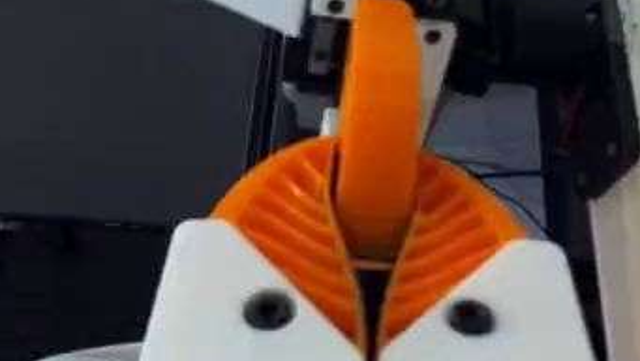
The image puts the wedge at (x=380, y=115) at a depth of 0.16 metres.
Between the point at (x=372, y=166) and the point at (x=156, y=125), the one lying at greater depth is the point at (x=156, y=125).
Measured in 3D, the distance from the wedge at (x=380, y=115) to the point at (x=8, y=156) is 1.55 metres.
Looking through the camera, the point at (x=303, y=204) is about 0.17 metres away.
Measured in 3D, the distance from the point at (x=23, y=70) to the point at (x=81, y=119) is 0.18 metres.
